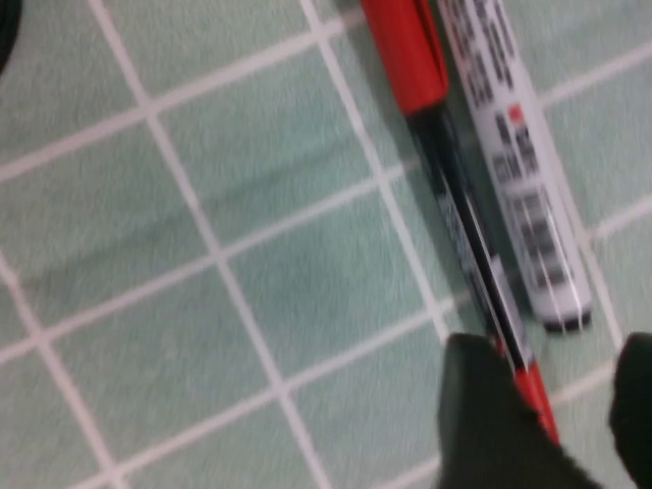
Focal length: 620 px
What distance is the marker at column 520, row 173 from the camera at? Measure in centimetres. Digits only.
15.8

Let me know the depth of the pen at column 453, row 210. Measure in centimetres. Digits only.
15.9

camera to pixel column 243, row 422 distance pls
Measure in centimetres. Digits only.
16.0

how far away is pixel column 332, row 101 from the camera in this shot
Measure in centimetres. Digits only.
15.7

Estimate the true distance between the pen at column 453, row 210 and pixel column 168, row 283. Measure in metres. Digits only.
0.075

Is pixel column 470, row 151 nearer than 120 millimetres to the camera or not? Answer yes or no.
no

